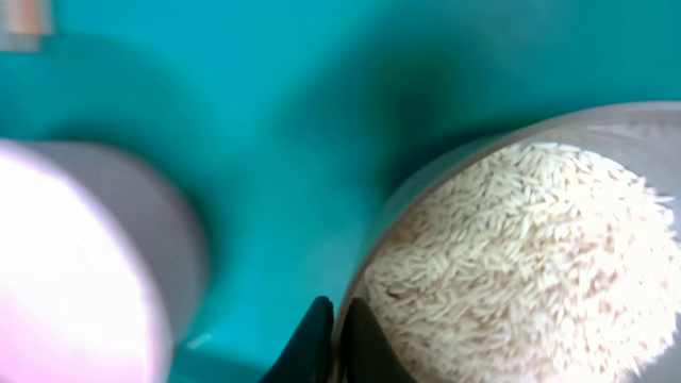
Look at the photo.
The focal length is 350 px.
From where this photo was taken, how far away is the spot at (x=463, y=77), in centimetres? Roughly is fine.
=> Approx. 11 cm
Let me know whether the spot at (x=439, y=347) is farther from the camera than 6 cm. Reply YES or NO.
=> YES
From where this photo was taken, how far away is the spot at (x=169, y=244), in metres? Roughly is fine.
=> Approx. 0.12 m
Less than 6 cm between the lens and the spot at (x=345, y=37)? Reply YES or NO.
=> NO
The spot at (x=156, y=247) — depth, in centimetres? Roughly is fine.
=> Approx. 12 cm
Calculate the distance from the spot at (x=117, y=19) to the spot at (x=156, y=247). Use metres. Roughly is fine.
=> Approx. 0.09 m
